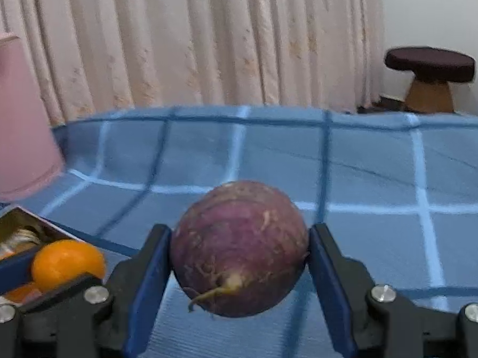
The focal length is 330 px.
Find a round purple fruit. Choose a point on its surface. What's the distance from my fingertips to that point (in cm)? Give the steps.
Where the fingertips would meet: at (240, 239), depth ≈ 12.9 cm
Round purple fruit: at (240, 255), depth ≈ 9.3 cm
Forward = object depth - fingertip depth = 9.3 - 12.9 = -3.6 cm
Right of the fingertips ≈ 0.0 cm
Down from the fingertips ≈ -0.5 cm
Total distance = √(forward² + right² + down²) = √((-3.6)² + 0.0² + (-0.5)²) = 3.6 cm
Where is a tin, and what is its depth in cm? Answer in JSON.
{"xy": [7, 234], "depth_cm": 28.2}
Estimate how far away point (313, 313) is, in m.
0.205
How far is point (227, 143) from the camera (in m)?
0.394
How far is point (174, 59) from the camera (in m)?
1.264
